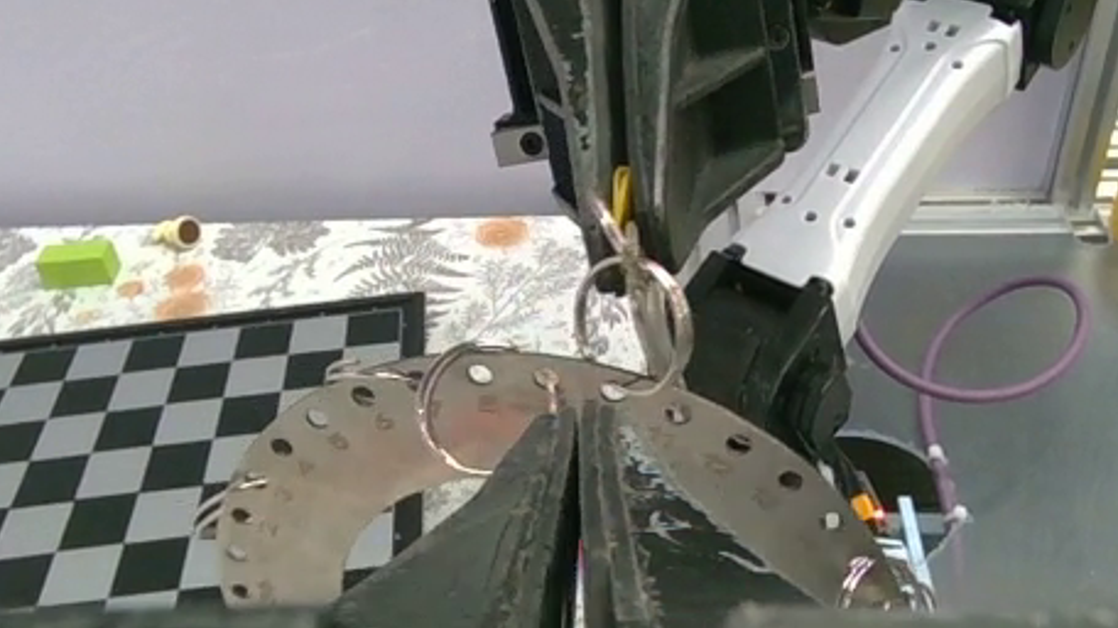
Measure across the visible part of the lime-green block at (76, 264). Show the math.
Real size ≈ 6.3 cm
Endpoints: (37, 268), (118, 260)
Apparent size = √((118 - 37)² + (268 - 260)²) = 81 px
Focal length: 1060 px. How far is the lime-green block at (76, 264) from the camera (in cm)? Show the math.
Depth = focal length × real size / apparent size = 1060 × 6.3 / 81 = 82.4 cm
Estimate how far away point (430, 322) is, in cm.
72.0
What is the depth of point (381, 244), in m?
0.80
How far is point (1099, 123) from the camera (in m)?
0.74
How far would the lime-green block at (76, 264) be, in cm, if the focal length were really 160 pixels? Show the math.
Depth = focal length × real size / apparent size = 160 × 6.3 / 81 = 12.4 cm
